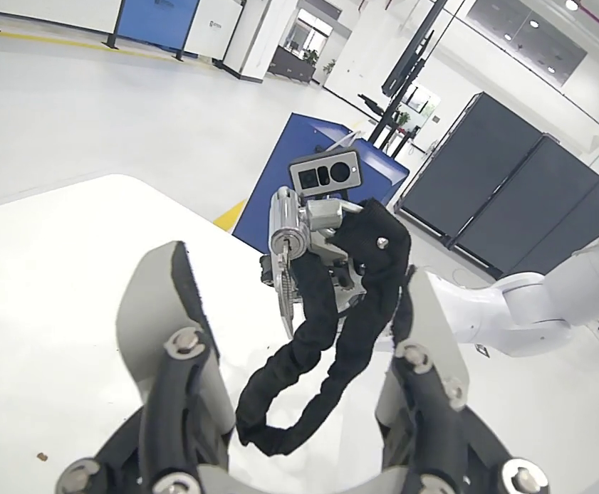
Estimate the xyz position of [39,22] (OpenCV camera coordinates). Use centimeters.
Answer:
(-243.5, -211.2, 319.0)

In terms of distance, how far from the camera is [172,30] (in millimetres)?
4424

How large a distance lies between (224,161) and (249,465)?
2740 millimetres

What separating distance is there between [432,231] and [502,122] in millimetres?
1341

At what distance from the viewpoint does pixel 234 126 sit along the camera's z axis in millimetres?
3774

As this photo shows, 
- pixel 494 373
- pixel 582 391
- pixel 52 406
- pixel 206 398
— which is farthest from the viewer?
pixel 582 391

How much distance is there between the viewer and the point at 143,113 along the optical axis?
2.839 m

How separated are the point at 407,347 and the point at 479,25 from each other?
7.001m

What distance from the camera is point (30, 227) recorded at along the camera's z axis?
492mm

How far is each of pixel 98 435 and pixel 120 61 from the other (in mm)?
4208

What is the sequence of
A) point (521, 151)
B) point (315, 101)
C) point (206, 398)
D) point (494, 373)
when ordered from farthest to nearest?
point (315, 101) > point (521, 151) > point (494, 373) > point (206, 398)

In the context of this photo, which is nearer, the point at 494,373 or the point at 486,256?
the point at 494,373

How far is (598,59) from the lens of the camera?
5.180 metres

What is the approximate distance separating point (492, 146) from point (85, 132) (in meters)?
3.614

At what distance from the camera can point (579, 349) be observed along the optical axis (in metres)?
3.783

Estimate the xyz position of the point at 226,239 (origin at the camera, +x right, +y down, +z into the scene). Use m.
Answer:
(-0.153, -0.015, 0.726)

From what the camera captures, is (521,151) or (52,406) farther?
(521,151)

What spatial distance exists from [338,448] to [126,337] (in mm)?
435

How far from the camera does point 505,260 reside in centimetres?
389.5

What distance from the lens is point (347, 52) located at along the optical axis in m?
6.197

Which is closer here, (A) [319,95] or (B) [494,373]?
(B) [494,373]

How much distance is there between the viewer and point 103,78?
2.994 meters

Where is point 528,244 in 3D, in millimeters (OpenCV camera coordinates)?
(2592, -35, 3756)
